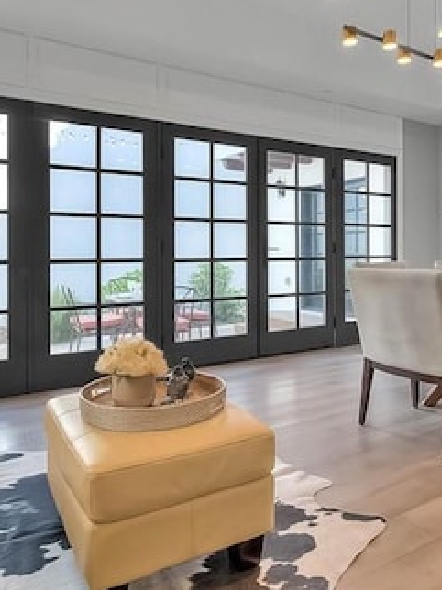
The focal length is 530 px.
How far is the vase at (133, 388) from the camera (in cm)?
170.1
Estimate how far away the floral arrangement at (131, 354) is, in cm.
168.4
